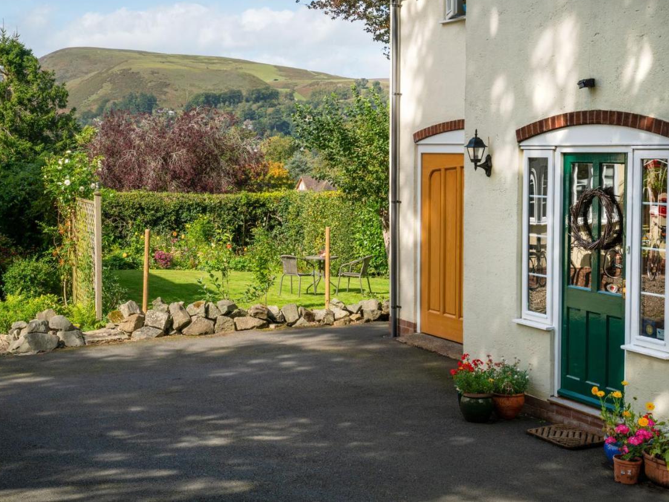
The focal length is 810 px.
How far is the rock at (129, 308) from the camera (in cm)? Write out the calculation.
Opposite edges: (120, 312), (138, 305)
Actual span: about 30.4 cm
Apparent span = sqrt((138 - 120)^2 + (312 - 305)^2) = 19 px
Distance = focal length * actual span / apparent span = 810 * 30.4 / 19 = 1296.0 cm
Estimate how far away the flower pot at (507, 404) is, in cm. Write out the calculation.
Opposite edges: (493, 400), (525, 400)
Actual span: about 31.4 cm
Apparent span = 525 - 493 = 32 px
Distance = focal length * actual span / apparent span = 810 * 31.4 / 32 = 794.8 cm
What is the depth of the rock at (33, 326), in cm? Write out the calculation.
Opposite edges: (22, 331), (49, 329)
Actual span: about 37.9 cm
Apparent span = sqrt((49 - 22)^2 + (331 - 329)^2) = 27 px
Distance = focal length * actual span / apparent span = 810 * 37.9 / 27 = 1137.0 cm
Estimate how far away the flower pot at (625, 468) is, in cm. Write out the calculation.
Opposite edges: (613, 468), (641, 468)
Actual span: about 22.4 cm
Apparent span = 641 - 613 = 28 px
Distance = focal length * actual span / apparent span = 810 * 22.4 / 28 = 648.0 cm
